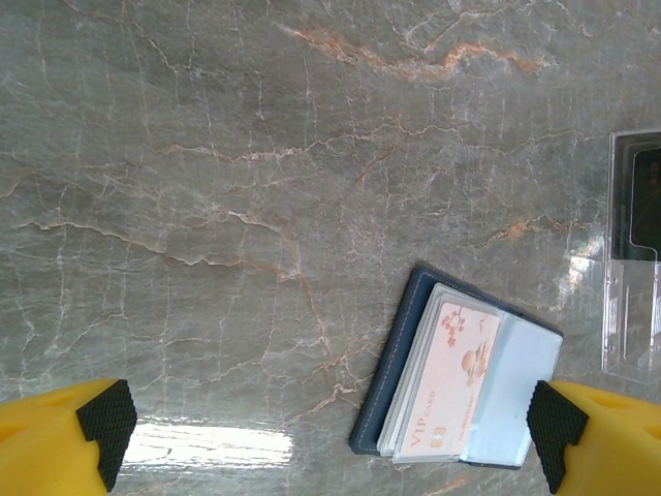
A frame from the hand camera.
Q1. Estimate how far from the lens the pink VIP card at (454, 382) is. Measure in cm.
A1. Approximately 23.1 centimeters.

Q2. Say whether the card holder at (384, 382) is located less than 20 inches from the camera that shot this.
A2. yep

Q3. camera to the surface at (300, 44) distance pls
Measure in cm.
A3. Somewhere near 17.0 centimeters.

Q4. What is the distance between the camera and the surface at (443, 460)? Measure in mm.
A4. I'd estimate 237 millimeters.

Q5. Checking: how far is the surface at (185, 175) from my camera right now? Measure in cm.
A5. Its depth is about 15.4 centimeters.

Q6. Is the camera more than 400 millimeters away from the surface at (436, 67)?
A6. nope

